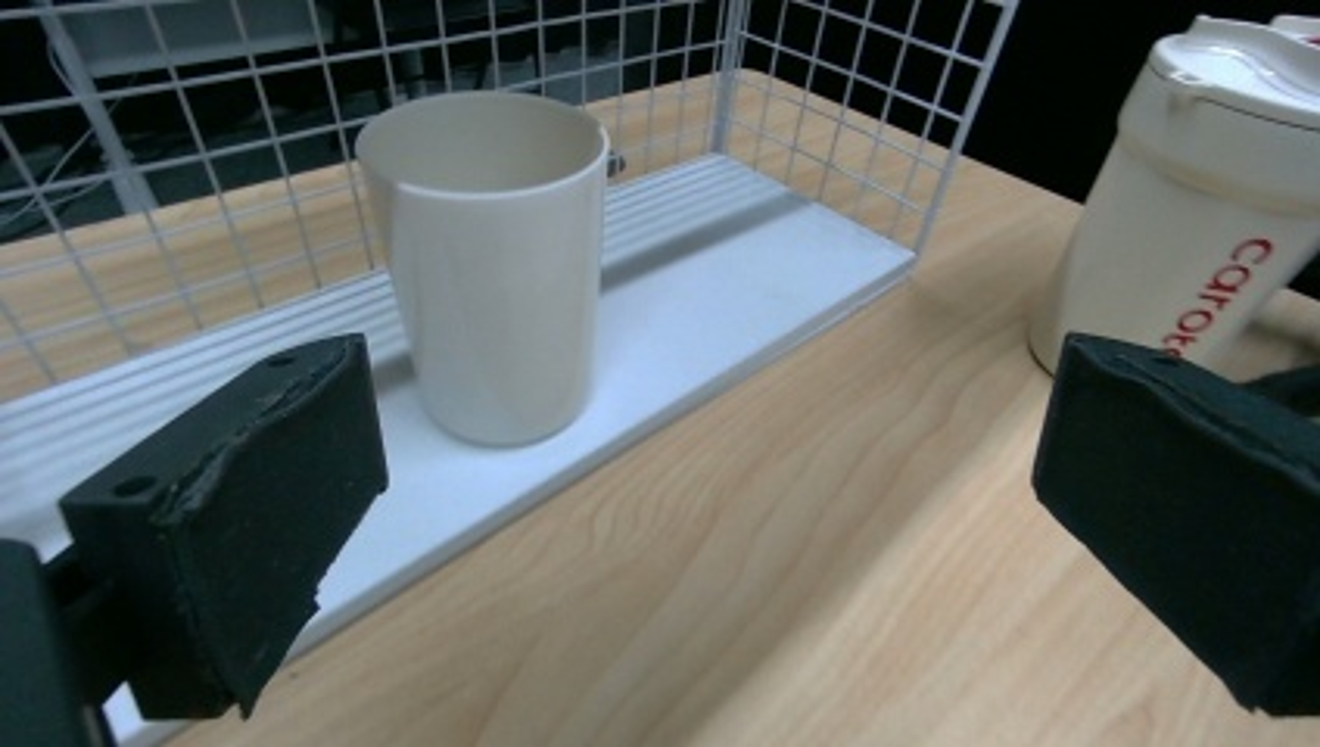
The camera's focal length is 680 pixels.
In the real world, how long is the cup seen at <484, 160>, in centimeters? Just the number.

11.8

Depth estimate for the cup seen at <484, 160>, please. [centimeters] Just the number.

23.4

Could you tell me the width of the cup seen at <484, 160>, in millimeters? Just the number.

62

